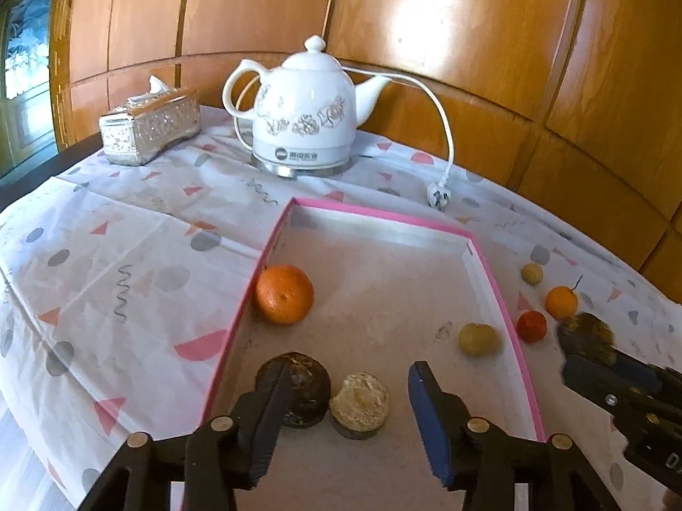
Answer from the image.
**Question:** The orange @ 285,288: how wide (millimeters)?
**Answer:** around 37 mm

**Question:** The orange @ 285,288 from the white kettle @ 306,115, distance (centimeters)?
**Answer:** around 25.2 cm

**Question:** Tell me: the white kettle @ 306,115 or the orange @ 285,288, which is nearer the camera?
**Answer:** the orange

